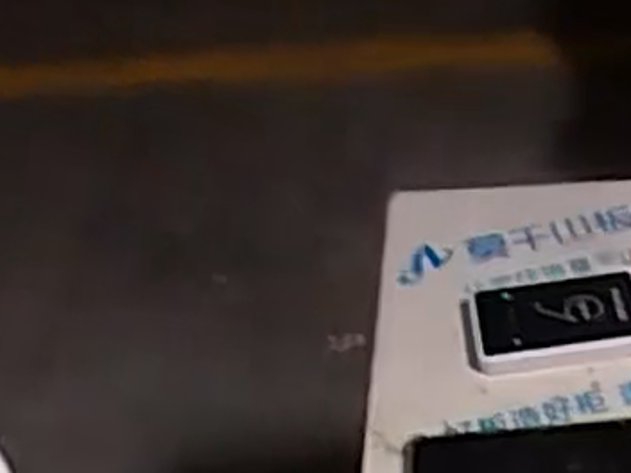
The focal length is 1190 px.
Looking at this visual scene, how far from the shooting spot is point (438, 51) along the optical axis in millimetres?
2024

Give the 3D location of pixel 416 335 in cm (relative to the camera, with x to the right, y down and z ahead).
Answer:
(7.2, 7.0, 84.1)

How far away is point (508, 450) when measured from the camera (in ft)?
2.410

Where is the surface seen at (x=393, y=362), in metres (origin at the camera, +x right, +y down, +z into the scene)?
(0.054, 0.087, 0.827)

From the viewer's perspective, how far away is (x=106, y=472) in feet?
4.427

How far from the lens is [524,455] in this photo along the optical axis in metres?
0.730

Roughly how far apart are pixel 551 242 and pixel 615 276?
0.065 meters

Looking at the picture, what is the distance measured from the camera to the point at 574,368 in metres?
0.774

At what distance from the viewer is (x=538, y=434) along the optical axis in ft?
2.422

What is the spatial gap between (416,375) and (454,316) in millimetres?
55

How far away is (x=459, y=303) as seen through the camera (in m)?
0.839

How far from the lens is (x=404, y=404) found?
2.593ft

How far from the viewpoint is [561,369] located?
30.50 inches

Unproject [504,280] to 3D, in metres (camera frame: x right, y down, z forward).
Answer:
(0.134, 0.032, 0.841)

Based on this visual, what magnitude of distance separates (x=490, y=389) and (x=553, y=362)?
4.5cm
